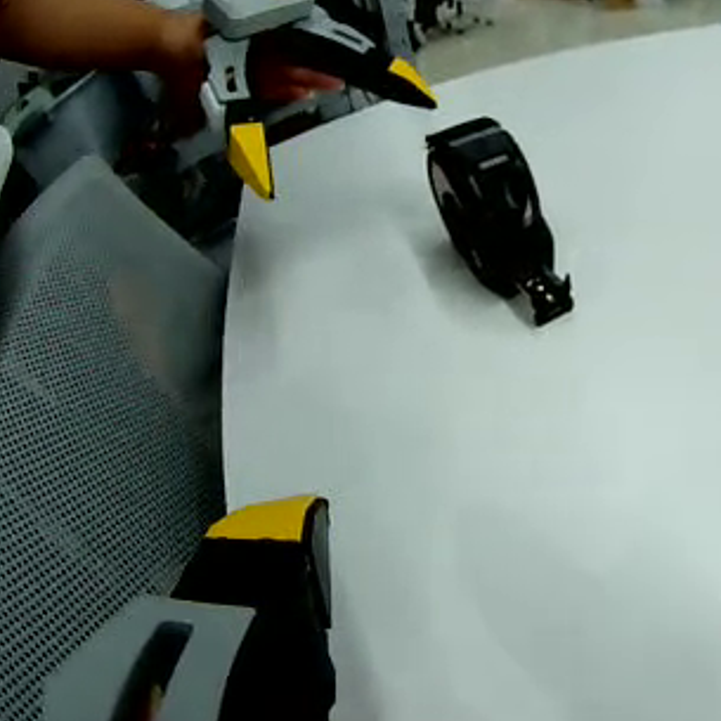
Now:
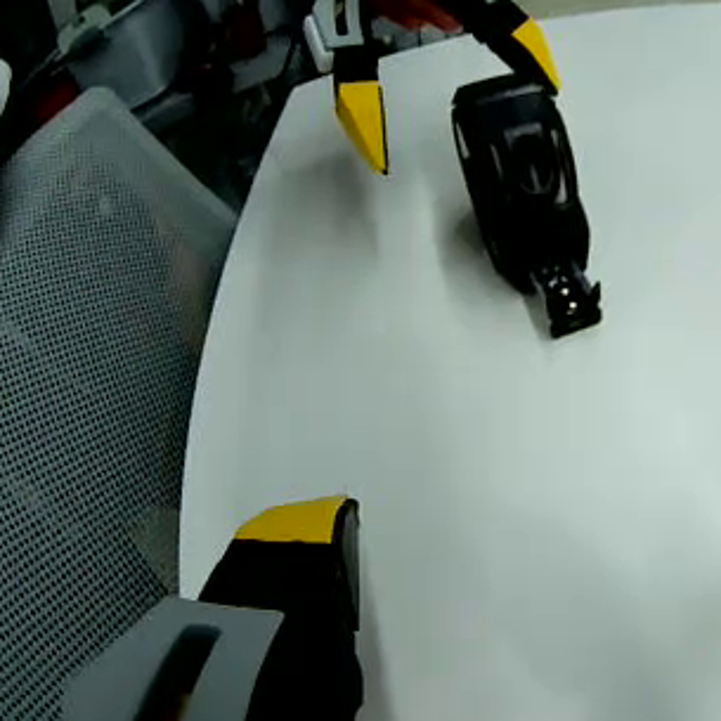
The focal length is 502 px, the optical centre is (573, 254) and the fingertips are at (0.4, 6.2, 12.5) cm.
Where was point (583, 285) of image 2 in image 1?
[555, 280]
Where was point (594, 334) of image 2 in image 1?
[570, 320]
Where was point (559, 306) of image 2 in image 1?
[538, 298]
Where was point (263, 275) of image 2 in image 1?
[267, 310]
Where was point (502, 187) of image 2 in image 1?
[483, 207]
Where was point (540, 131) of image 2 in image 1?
[507, 161]
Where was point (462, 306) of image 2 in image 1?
[451, 311]
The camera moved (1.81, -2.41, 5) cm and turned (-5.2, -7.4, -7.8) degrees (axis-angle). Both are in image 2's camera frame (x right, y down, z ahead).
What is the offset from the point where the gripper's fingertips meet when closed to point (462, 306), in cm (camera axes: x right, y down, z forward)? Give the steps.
In image 1: (451, 311)
Lens distortion: small
Corrected for the turn = (451, 311) rotated by (5.2, 7.4, 7.8) degrees = (515, 252)
Disparity in y = 252 - 306 = -54 px
Pixels from centre = 252 - 254 = -2 px
Depth = (focal length * move down - pixels from centre * move ahead) / disparity = (502 * (-2.41) - (-2) * 5) / (-54) = (-1209.82 - (-10)) / (-54) = -1199.82 / (-54) = 22.2 cm
Right of the camera = (x - centre x) * depth / focal length = (462 - 573) * 22.2 / 502 = -4.9 cm
Down from the camera = (y - centre y) * depth / focal length = (306 - 254) * 22.2 / 502 = 2.3 cm
From the fingertips = (right, down, depth) - fingertips = (-4.9, 2.3, 22.2) - (0.4, 6.2, 12.5) = (-5.3, -3.9, 9.7) cm
Would closing now pinch that exact spot? no
